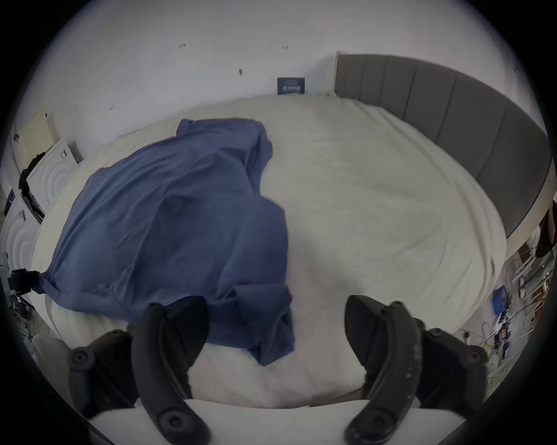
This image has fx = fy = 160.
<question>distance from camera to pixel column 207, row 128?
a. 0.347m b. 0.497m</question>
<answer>a</answer>
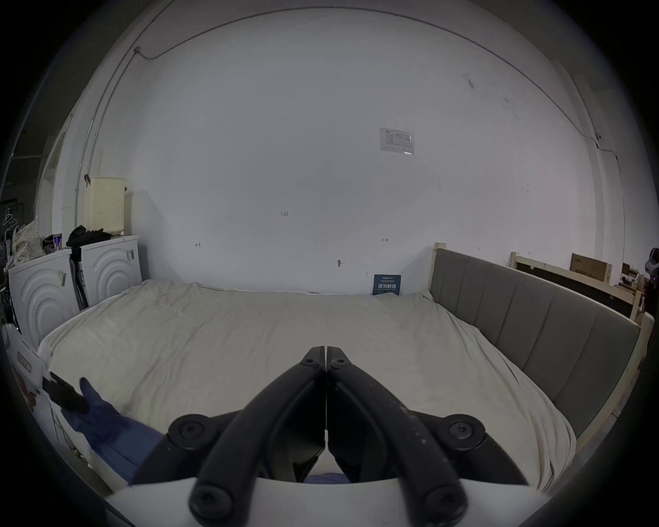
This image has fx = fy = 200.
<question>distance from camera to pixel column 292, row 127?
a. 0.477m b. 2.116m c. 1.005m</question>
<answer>c</answer>
